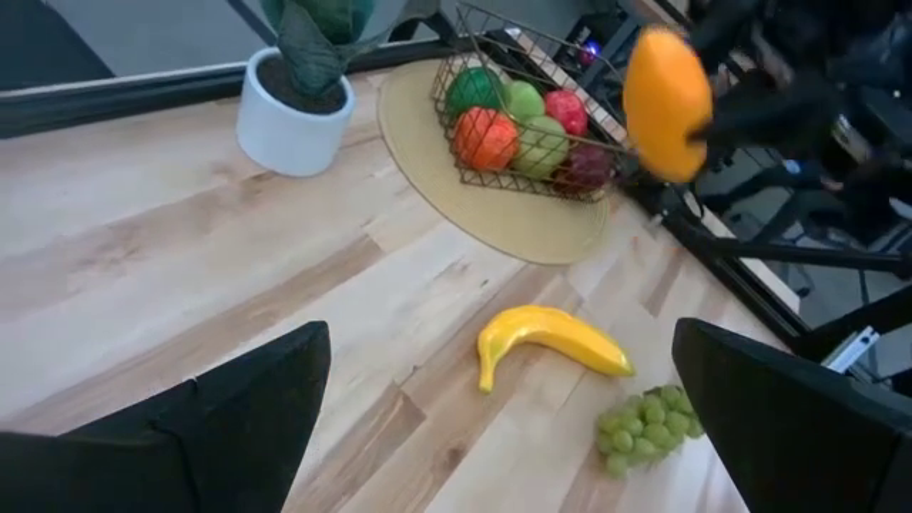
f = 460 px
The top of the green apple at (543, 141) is 12.3cm above the table.
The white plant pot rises 6.7cm from the table.
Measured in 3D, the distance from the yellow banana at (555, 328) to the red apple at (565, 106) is 34.8cm.
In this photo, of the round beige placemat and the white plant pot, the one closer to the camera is the white plant pot.
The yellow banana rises 3.3cm from the table.
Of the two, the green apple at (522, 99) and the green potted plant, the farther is the green apple.
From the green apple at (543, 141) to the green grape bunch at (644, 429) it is 34.9cm.
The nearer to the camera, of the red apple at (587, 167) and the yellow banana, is the yellow banana.
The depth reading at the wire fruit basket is 46.8cm.
